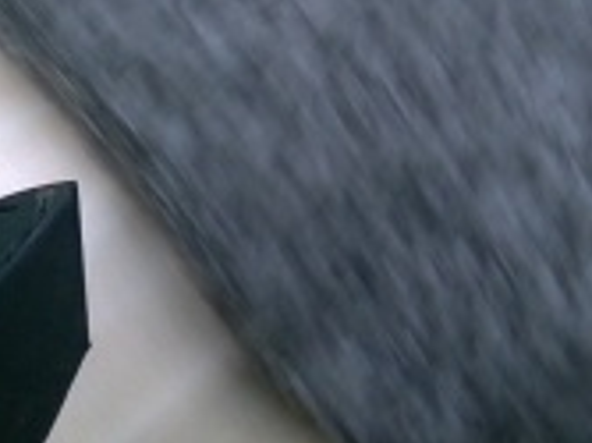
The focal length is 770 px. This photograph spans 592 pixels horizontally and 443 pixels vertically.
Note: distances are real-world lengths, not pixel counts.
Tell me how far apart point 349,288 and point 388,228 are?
14 millimetres

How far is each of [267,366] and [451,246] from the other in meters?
0.040

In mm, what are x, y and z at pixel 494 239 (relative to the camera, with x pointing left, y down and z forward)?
(-37, 3, 142)

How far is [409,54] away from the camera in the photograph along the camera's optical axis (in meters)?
0.154

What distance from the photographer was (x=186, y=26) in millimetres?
154

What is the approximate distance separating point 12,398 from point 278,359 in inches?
2.23

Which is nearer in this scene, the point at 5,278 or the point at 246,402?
the point at 5,278

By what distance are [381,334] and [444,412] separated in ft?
0.055

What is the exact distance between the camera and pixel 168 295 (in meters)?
0.134

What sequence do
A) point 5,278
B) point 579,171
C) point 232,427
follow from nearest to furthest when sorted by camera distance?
point 5,278, point 232,427, point 579,171

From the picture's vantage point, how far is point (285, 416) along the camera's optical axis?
0.417ft

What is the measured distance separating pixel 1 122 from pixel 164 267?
0.140 ft

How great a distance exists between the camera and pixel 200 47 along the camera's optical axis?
0.499 ft

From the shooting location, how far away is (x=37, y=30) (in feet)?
0.494

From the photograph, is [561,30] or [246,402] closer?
[246,402]

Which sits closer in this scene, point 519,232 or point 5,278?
point 5,278

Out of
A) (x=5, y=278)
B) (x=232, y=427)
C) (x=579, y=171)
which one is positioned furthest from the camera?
(x=579, y=171)

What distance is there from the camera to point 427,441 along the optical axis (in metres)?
0.128

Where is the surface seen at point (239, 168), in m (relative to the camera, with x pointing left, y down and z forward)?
(0.010, -0.010, 0.143)

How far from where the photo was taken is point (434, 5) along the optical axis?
15.9cm

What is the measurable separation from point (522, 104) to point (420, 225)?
0.112ft

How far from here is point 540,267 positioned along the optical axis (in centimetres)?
14.1

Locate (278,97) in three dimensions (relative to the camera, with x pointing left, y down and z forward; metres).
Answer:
(0.003, -0.024, 0.149)
